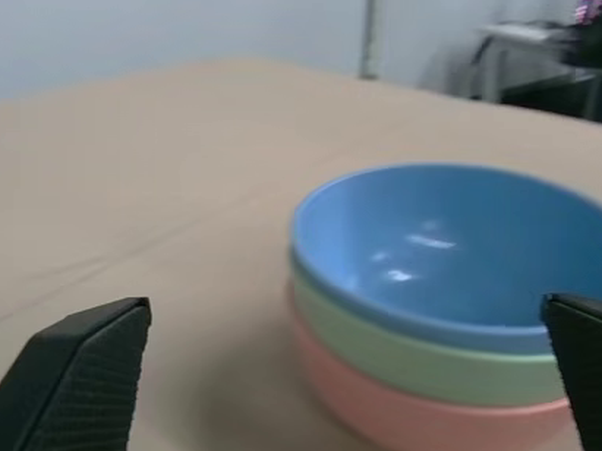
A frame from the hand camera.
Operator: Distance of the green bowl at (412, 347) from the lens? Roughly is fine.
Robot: 187mm
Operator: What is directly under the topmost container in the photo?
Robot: A light green bowl is directly under the blue one.
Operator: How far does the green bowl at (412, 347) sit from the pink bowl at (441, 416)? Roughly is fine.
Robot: 29mm
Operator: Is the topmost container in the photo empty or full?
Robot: The topmost container is empty.
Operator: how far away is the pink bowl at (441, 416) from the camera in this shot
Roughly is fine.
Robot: 194mm
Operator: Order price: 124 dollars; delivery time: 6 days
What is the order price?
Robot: The order price is 124 dollars.
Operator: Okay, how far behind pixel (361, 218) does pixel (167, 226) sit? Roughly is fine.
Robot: 138mm
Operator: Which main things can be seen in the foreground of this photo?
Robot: The foreground shows a blue bowl, a green bowl and a pink bowl in a stack, a beige surface and two black gripper fingers.
